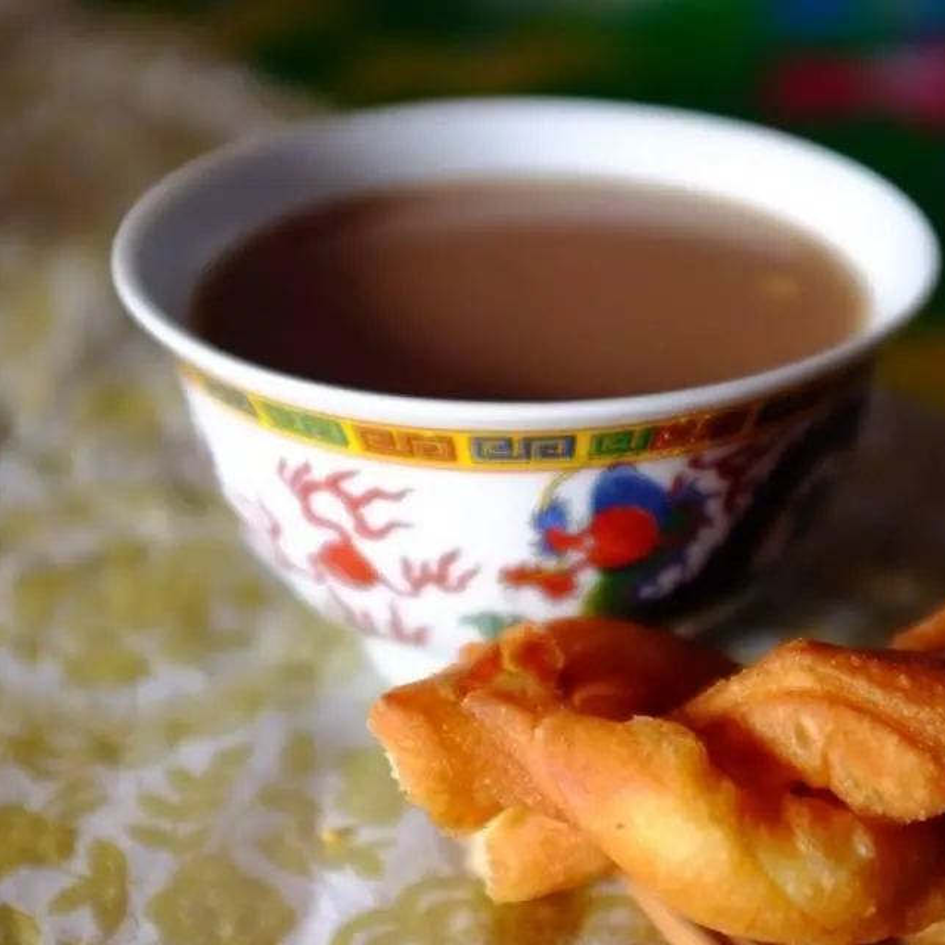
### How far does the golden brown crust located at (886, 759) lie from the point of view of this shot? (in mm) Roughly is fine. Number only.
276

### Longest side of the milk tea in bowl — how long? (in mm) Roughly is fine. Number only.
109

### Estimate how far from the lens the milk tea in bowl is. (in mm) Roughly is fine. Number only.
332

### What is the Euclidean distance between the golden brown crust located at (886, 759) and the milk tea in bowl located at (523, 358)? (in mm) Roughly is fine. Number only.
89

